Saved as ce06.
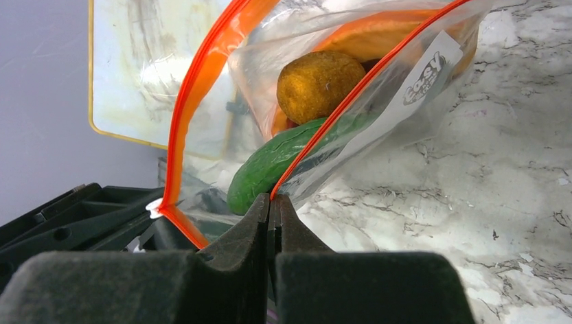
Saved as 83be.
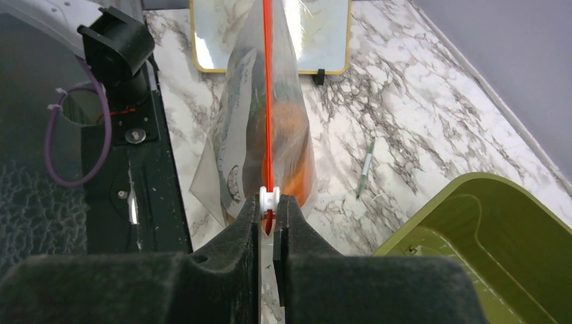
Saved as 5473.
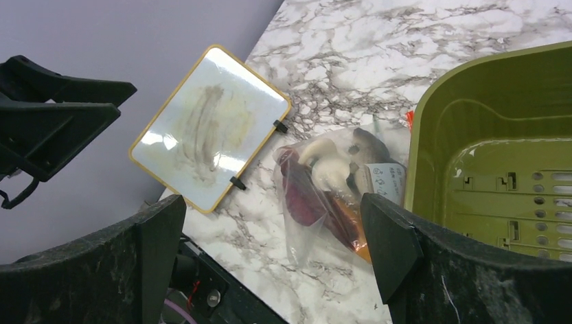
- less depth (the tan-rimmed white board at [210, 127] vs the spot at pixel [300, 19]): tan-rimmed white board at [210, 127]
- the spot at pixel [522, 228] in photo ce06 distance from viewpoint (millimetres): 241
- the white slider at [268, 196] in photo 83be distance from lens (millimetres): 135
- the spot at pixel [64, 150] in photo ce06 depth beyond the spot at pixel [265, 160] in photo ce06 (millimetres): 374
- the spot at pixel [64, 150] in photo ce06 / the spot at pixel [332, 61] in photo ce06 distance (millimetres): 569
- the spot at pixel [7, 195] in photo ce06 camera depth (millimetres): 500
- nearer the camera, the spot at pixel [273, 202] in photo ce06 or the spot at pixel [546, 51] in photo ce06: spot at pixel [273, 202] in photo ce06
